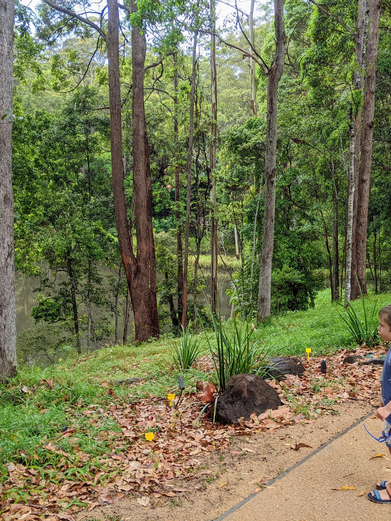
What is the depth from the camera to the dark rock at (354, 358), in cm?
553.1
